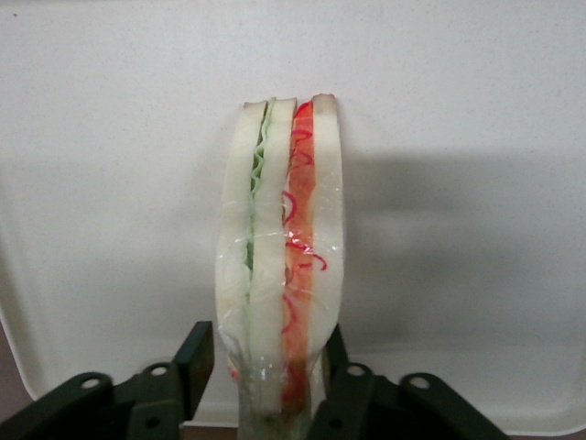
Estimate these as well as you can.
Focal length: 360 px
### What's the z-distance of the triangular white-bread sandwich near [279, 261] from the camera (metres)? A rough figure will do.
0.14 m

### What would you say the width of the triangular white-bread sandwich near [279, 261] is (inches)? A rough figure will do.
2 in

